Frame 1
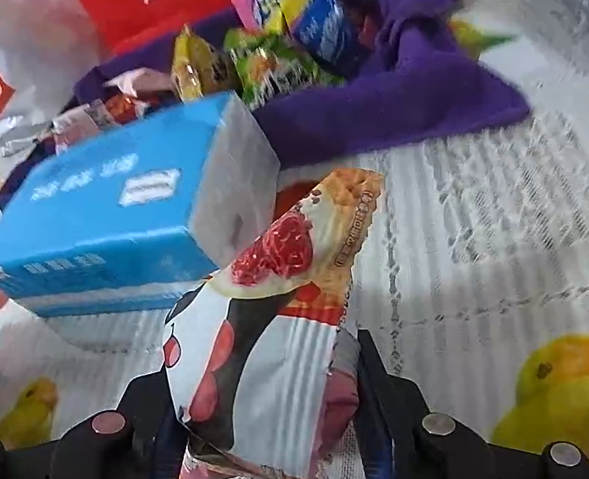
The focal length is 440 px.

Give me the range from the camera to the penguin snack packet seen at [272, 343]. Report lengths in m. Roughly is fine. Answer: 0.08
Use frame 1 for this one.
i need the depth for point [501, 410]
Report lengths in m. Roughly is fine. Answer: 0.12
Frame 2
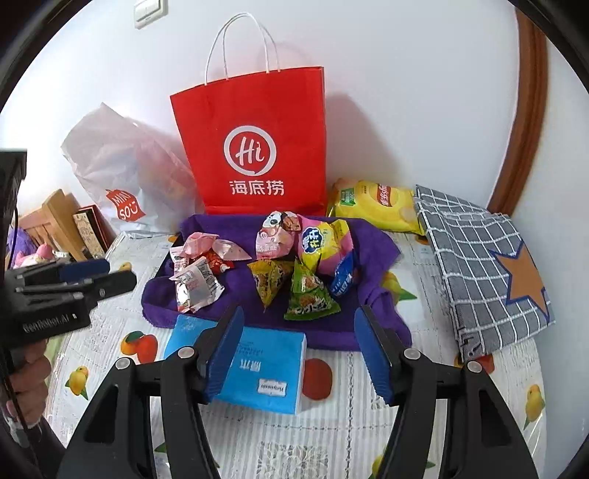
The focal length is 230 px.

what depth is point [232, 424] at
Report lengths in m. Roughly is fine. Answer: 0.20
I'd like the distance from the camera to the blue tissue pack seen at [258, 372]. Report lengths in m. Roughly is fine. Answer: 0.19
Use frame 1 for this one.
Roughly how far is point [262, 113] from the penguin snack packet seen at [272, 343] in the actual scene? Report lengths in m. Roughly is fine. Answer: 0.16
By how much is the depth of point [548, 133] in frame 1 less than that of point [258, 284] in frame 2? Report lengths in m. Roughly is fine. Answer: 0.11
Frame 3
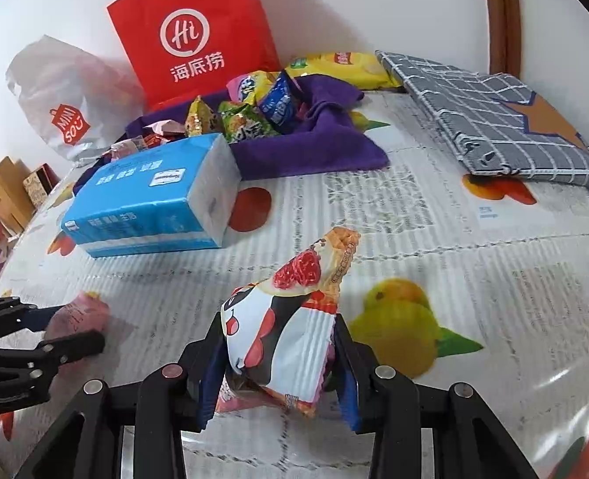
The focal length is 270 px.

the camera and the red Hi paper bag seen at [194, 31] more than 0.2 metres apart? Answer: Yes.
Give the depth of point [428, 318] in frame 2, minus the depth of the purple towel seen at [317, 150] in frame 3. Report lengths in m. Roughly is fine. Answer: 0.05
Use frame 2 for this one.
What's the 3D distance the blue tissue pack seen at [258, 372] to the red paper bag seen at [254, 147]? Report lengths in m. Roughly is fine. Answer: 0.29
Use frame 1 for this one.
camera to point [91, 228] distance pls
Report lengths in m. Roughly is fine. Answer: 0.17
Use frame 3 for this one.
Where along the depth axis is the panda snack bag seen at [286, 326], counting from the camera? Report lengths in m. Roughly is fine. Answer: 0.08
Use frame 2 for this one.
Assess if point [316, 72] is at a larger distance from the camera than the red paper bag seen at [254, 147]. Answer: No.
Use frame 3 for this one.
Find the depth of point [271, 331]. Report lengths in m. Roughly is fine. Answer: 0.08
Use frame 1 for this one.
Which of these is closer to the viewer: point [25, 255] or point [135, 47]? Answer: point [25, 255]
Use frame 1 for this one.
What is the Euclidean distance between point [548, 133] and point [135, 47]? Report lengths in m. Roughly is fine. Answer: 0.39
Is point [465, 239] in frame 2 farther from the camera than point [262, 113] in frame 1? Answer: Yes.
